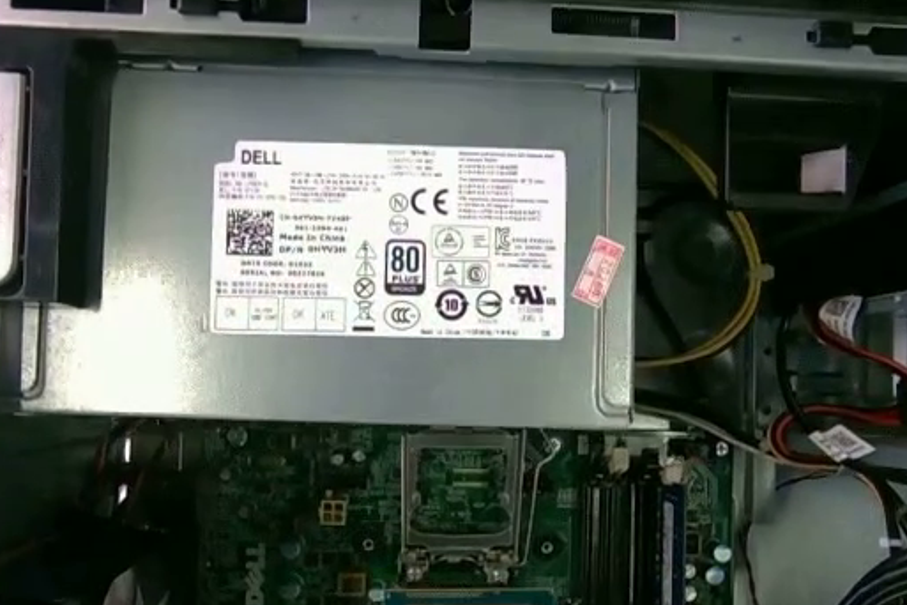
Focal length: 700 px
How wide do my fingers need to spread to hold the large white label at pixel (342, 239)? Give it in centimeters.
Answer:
4.2 cm
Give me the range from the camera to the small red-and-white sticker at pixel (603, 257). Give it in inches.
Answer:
6.2 in
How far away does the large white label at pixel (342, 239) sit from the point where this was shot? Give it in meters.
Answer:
0.154 m
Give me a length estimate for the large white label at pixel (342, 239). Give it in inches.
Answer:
3.0 in
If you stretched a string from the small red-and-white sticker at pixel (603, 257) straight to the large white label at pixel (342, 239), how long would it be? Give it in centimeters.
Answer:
5.8 cm
